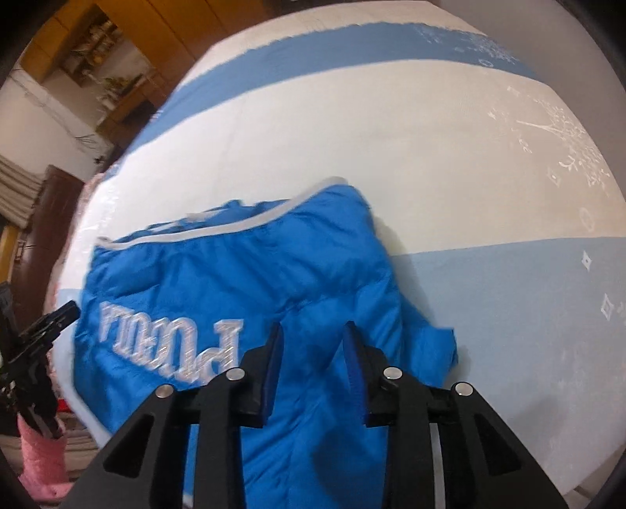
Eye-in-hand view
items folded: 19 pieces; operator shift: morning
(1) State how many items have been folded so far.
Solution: 19 pieces have been folded so far.
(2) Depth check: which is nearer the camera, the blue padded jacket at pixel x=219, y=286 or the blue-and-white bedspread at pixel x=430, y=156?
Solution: blue padded jacket
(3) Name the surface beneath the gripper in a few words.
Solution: a bed with a patterned cover
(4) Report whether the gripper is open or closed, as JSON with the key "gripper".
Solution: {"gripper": "open"}
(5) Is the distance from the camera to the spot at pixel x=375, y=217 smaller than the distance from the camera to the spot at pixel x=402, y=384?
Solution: no
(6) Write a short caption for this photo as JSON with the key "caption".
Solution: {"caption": "A robot gripper above a blue padded item with silver lettering, laid on a bed"}
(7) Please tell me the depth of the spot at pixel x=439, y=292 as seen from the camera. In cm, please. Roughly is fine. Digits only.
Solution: 16
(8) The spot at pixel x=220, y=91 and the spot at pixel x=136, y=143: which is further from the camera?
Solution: spot at pixel x=136, y=143
